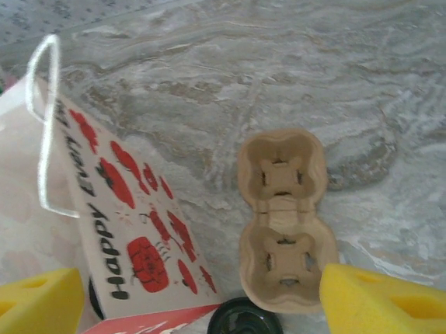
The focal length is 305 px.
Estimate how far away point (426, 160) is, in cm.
38.1
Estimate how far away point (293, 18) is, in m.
0.523
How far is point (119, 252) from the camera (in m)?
0.203
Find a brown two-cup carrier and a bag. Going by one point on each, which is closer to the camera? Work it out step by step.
Brown two-cup carrier: pixel (284, 223), depth ≈ 34.8 cm
Bag: pixel (128, 236), depth ≈ 23.0 cm
Compare the depths: 23.0 < 34.8
Closer to the camera: bag
